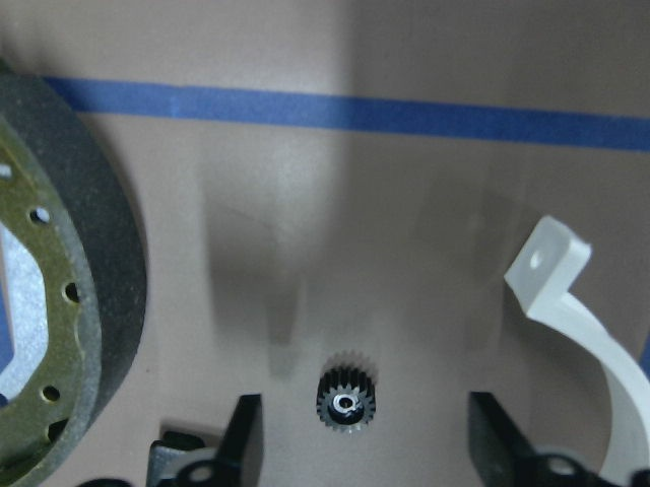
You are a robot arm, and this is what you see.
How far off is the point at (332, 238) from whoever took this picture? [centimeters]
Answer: 15.9
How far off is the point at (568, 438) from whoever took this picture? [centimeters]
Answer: 18.1
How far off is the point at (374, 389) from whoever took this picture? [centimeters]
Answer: 17.6
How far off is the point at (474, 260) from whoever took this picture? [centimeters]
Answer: 15.9
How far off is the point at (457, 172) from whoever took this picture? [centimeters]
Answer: 15.0
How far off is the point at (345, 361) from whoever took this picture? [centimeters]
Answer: 17.6
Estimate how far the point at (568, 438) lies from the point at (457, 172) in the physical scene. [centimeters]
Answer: 11.5
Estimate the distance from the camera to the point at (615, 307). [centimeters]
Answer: 16.3
